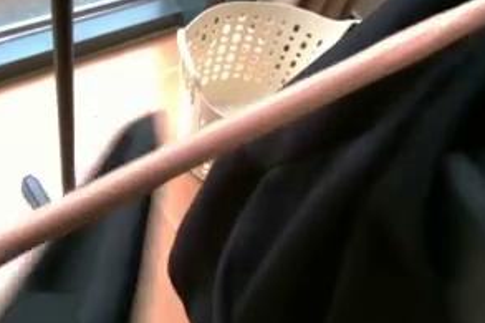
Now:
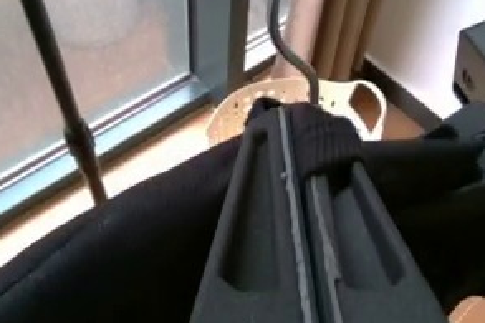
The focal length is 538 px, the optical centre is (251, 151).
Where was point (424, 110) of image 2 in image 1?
hidden
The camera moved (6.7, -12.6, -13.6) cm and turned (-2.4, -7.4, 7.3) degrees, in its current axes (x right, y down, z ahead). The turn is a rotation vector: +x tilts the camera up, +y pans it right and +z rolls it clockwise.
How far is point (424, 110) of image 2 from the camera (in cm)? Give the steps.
In image 1: hidden, so can't triangulate
Depth by eye: about 159.8 cm
